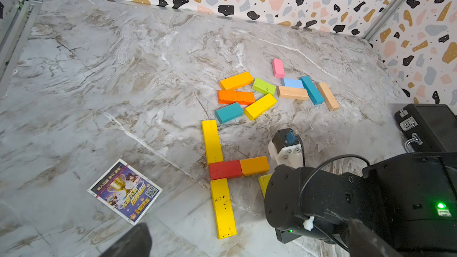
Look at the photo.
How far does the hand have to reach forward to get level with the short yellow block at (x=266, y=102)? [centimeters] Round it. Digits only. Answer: 39
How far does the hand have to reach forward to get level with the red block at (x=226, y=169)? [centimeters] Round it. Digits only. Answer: 24
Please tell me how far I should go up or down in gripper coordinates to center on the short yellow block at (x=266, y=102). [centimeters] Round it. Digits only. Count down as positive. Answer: 10
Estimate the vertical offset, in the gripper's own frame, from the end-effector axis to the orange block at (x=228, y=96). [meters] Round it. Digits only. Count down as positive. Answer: 0.08
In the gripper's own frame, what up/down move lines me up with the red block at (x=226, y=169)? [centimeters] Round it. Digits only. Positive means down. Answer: 16
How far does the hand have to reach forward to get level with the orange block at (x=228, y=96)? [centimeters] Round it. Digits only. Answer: 38
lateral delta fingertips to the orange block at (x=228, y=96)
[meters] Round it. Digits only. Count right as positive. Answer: -0.04
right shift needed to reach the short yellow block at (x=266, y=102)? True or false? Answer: True
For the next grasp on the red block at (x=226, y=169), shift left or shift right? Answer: left
